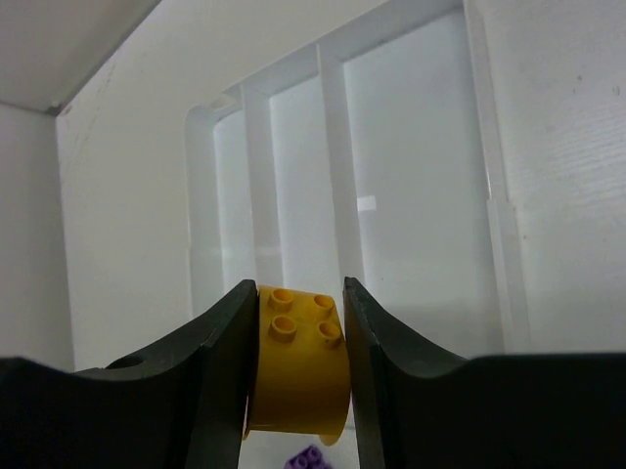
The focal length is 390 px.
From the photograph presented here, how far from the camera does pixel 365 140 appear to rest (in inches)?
11.10

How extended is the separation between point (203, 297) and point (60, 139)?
1.657ft

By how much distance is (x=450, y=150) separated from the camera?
0.24 metres

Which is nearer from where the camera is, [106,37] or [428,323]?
[428,323]

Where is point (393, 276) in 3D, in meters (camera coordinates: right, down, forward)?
(0.055, 0.027, 0.267)

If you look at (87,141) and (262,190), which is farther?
(87,141)

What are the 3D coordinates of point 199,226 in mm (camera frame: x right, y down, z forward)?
(-109, -10, 364)

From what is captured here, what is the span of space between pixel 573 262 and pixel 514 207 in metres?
0.04

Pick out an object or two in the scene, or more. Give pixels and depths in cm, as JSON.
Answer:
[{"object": "rounded yellow lego", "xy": [298, 386], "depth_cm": 11.7}]

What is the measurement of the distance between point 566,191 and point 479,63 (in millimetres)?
91

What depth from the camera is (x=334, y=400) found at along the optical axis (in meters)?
0.12

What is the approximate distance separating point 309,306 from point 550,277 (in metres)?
0.15

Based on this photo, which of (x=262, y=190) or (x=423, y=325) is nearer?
(x=423, y=325)

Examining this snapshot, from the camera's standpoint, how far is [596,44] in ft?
0.66

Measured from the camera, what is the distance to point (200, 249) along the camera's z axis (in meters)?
0.36

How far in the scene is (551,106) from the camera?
0.701 ft

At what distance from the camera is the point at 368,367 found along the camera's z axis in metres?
0.08

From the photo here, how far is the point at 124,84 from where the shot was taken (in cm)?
51.6
